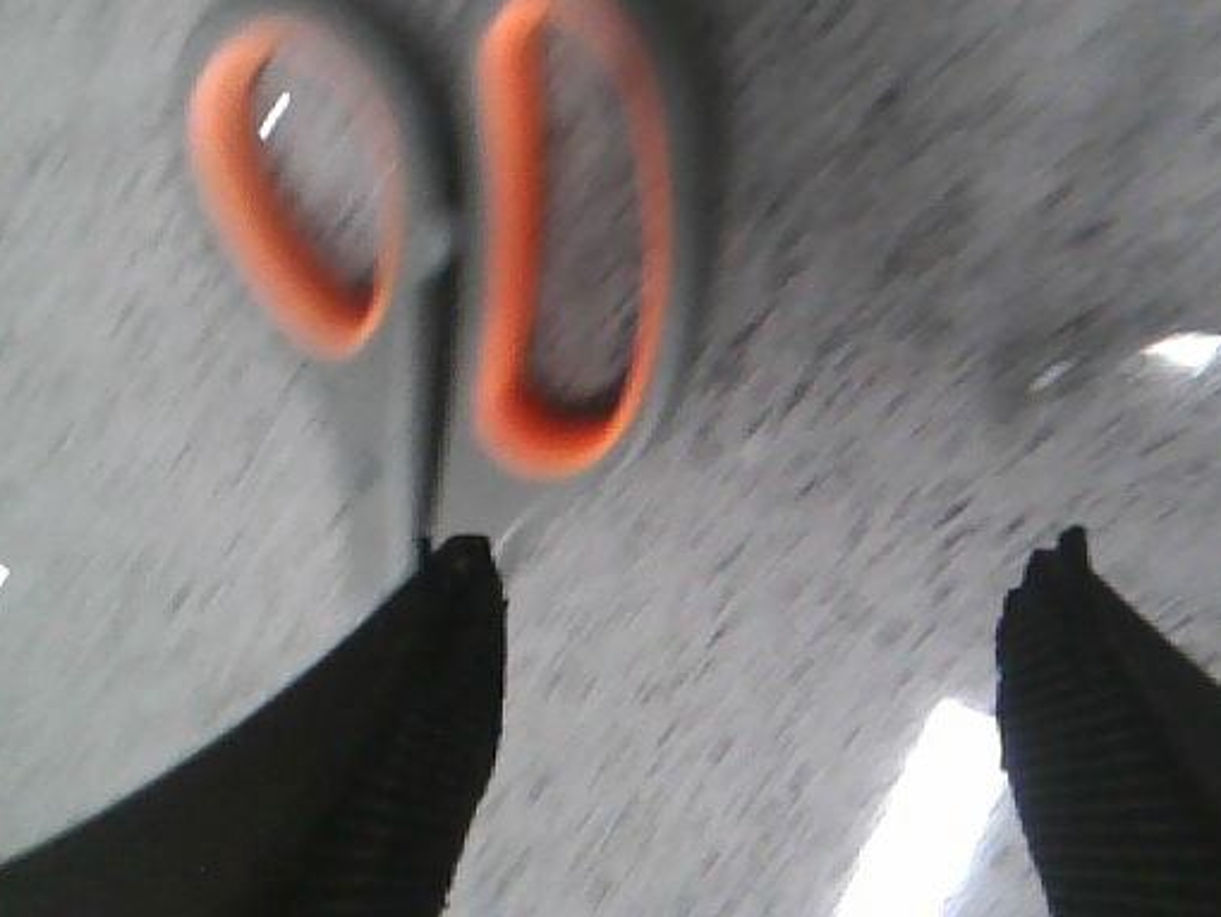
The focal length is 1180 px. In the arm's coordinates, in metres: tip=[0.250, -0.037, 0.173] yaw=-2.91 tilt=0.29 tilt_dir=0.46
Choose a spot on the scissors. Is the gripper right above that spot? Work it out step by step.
Scissors: at (451, 427)
Where the gripper would land: (863, 375)
Gap right in the image ≈ -0.060 m
Gap up in the image ≈ -0.016 m
Image right, in the arm's axes = (cos(yaw), sin(yaw)) = (cos(-2.91), sin(-2.91)) = (-0.973, -0.230)
Image up, in the arm's axes = (-sin(yaw), cos(yaw)) = (0.230, -0.973)
Move = gap right · image right + gap up · image up = -0.060 · (-0.973, -0.230) + (-0.016) · (0.230, -0.973) = (0.055, 0.029) m
New position = tip + move = (0.250, -0.037) + (0.055, 0.029) = (0.305, -0.008) m
Length of the move = √(0.055² + 0.029²) = 0.062 m
Lined up (within 0.02 m)? 0.062 ≥ 0.02, so no
